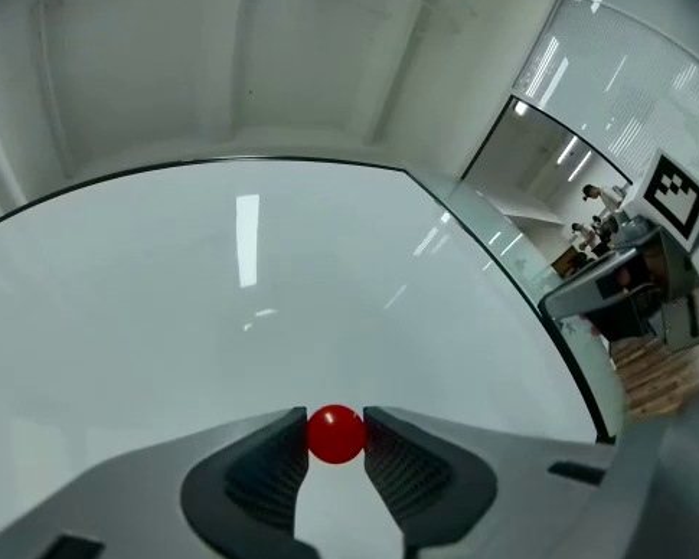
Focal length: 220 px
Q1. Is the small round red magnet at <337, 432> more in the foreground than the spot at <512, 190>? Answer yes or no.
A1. yes

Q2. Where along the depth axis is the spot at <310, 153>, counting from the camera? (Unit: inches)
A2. 68.9

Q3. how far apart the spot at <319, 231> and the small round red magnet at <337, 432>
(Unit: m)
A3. 0.279

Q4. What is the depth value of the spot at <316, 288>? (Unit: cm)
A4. 25.2

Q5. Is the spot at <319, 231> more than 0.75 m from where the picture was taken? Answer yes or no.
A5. no

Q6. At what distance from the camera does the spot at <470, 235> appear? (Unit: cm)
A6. 51.6

